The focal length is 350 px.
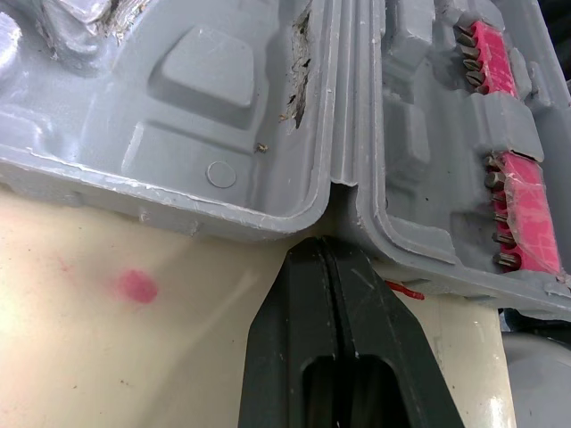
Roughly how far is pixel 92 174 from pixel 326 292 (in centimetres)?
4.9

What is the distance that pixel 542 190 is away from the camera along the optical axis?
12.9 cm

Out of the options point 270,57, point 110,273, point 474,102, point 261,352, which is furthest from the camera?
point 474,102

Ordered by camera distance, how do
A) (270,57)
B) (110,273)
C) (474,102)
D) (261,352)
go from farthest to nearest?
1. (474,102)
2. (270,57)
3. (110,273)
4. (261,352)

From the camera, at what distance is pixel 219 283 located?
0.091 meters

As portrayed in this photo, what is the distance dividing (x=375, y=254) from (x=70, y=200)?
2.76 inches

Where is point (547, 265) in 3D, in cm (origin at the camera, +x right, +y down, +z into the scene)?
(8.5, 1.6, 11.5)

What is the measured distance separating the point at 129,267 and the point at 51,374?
0.026 m

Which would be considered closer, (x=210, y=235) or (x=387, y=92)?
(x=210, y=235)

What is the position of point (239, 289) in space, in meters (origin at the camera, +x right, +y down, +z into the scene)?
(-0.013, 0.019, 0.092)

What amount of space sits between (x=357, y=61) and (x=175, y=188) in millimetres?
63

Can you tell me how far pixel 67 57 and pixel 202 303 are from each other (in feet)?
0.220

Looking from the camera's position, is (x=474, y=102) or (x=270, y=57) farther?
(x=474, y=102)

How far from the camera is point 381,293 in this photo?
0.070 m

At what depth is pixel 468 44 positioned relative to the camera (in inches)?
6.22

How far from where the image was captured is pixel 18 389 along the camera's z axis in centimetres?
6.9

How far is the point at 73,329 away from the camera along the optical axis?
2.99 inches

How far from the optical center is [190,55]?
0.311 feet

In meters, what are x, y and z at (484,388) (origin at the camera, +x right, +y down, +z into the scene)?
(0.064, 0.056, 0.115)

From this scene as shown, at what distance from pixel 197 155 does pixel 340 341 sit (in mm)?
60

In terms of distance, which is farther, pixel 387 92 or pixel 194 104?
pixel 387 92

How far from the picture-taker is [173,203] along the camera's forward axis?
6.7 cm

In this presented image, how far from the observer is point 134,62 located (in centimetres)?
9.3
